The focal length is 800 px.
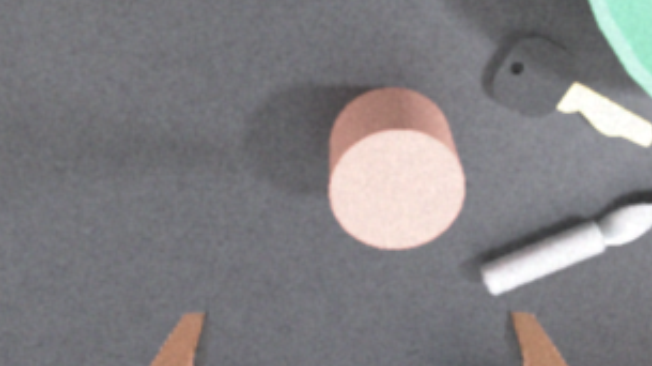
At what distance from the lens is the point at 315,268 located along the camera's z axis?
0.853 feet

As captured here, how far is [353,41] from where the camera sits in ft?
0.74

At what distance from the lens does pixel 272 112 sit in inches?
9.23

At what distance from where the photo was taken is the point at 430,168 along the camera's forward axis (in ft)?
0.69

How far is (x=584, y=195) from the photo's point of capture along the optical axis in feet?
0.81

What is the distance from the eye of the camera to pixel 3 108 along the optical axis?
0.770 ft

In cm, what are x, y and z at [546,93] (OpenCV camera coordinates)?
(6.2, -2.5, 22.7)

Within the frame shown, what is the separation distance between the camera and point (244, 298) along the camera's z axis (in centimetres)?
26.6

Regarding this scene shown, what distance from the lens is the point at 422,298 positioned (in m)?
0.27

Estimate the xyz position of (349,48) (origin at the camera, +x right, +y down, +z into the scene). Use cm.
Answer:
(0.7, -3.7, 22.5)
